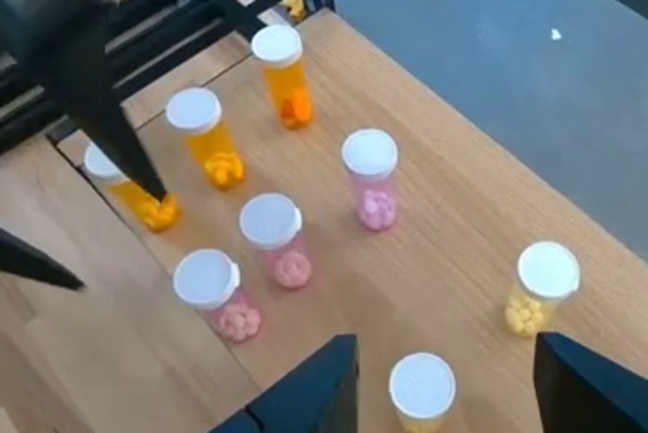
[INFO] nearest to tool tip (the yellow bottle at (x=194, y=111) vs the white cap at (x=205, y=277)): the white cap
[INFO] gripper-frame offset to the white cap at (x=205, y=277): 96 mm to the left / 41 mm down / 137 mm forward
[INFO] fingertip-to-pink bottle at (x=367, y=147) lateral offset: 27 mm to the left
